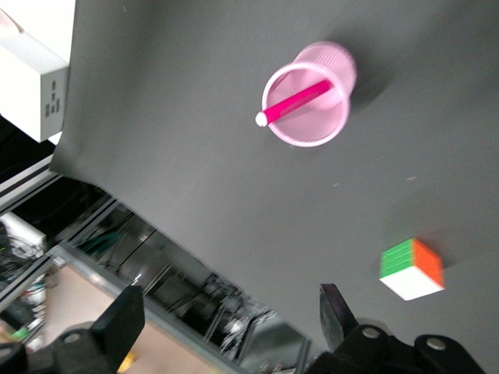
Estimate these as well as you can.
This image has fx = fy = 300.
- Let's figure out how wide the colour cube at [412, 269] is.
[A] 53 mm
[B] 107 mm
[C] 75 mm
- B
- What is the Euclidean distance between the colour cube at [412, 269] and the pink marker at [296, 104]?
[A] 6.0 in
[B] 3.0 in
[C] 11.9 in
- C
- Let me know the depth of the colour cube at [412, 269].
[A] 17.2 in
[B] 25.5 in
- A
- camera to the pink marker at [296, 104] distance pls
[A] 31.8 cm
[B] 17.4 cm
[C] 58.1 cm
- A
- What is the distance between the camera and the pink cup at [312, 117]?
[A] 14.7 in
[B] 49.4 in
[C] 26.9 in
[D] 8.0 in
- A
